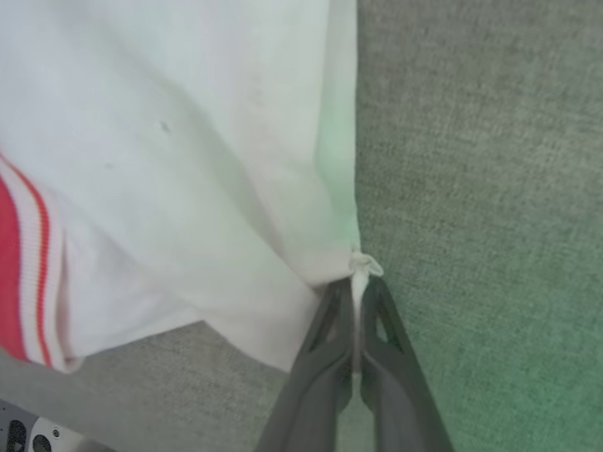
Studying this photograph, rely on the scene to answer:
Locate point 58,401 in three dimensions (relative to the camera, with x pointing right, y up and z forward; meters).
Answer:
(-0.087, -0.063, 0.158)

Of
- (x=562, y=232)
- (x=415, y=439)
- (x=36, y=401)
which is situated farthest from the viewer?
(x=36, y=401)

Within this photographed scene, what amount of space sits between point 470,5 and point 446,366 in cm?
7.9

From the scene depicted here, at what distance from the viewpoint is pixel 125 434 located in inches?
5.63

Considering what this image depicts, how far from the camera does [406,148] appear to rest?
8.6 cm

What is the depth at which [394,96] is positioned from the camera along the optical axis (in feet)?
0.278

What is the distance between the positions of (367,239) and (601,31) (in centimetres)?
6.3

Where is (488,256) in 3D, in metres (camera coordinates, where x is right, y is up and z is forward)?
(0.040, -0.007, 0.086)

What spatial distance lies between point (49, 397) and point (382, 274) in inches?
5.42

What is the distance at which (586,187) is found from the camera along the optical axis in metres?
0.076

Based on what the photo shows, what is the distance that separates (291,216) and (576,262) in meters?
0.062

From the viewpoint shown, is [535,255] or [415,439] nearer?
[415,439]

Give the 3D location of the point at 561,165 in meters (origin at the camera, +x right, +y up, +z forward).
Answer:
(0.052, 0.012, 0.076)

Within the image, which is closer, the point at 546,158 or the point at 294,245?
the point at 546,158

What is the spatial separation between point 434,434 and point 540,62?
0.227 feet

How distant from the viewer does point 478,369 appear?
3.66 inches

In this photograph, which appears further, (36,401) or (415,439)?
(36,401)

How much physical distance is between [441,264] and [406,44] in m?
0.048

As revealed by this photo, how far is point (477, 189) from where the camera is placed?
0.272 feet

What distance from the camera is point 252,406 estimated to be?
0.374 ft

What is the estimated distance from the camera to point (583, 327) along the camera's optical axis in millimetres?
83

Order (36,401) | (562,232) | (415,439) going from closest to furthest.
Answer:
(415,439) < (562,232) < (36,401)

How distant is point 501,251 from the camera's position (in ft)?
0.277
